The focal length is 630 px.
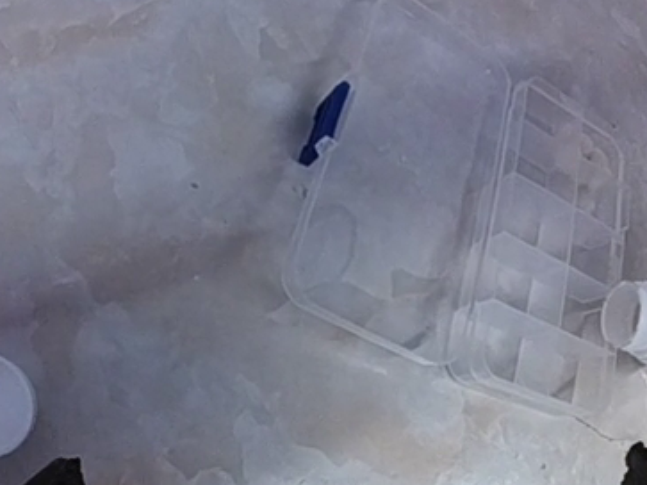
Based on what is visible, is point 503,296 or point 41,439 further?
point 503,296

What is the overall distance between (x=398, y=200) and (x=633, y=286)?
0.09 metres

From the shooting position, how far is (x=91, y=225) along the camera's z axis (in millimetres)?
180

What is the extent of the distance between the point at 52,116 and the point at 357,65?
0.375 ft

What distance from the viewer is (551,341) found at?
0.23 m

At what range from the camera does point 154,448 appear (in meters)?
0.17

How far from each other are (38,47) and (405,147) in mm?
136

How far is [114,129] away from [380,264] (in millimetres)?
99

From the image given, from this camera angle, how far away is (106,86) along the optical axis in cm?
19.3

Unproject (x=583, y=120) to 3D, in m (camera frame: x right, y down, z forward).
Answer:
(0.123, -0.056, 0.276)

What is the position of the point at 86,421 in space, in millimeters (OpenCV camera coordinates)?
(-67, 51, 165)

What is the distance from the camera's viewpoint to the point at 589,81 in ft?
0.94

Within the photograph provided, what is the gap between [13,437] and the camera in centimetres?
14.5

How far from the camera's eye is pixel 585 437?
0.746 ft

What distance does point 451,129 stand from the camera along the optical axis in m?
0.24

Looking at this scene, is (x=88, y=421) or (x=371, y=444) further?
(x=371, y=444)

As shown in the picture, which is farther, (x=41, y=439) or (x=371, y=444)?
(x=371, y=444)

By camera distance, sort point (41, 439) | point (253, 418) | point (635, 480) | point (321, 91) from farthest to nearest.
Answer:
point (321, 91) > point (253, 418) > point (41, 439) > point (635, 480)

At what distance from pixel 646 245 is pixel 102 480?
248 mm

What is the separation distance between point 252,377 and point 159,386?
0.092 ft

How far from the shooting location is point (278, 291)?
19.7cm

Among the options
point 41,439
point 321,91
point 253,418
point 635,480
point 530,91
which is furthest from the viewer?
point 530,91

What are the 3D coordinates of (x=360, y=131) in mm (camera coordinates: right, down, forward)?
(14, -40, 226)
